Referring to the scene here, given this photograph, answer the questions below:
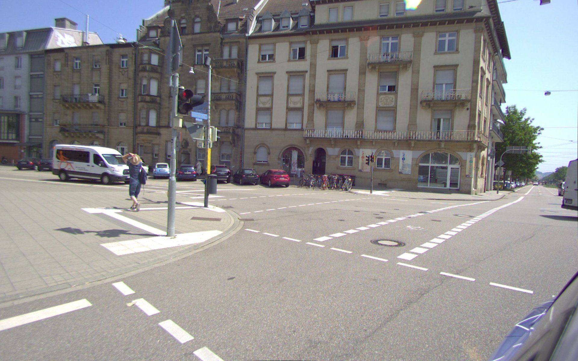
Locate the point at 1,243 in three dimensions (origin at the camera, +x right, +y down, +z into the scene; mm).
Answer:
(-4970, 1124, 5243)

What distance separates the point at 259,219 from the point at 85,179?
16.4m

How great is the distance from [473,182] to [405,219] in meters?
21.3

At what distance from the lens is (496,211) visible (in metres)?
13.9

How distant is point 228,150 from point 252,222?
2608cm

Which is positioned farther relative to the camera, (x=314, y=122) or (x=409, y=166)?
(x=314, y=122)

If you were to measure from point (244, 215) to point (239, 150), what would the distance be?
23765 mm

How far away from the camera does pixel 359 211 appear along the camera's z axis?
1221 cm

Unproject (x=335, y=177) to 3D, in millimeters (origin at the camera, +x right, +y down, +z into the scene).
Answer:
(4462, 45, 26542)

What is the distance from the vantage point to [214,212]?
10604 mm

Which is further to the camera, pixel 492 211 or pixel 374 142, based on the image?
pixel 374 142

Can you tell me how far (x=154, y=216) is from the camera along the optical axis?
8961 millimetres

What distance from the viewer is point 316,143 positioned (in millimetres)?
31170

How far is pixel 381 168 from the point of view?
29.4m

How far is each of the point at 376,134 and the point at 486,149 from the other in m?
11.3

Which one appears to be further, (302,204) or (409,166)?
(409,166)

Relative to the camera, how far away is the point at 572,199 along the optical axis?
43.5 feet

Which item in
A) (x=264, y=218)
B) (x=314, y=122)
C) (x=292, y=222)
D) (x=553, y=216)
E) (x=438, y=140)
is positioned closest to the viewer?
(x=292, y=222)

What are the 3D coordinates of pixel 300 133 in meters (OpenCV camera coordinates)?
(1.59, -4.41, 31.62)

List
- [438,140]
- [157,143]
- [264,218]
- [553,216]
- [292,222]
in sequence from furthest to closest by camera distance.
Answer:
[157,143] > [438,140] > [553,216] > [264,218] > [292,222]

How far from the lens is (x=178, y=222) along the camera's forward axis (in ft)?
27.1

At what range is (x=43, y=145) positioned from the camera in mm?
41852

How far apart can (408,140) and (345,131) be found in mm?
6031
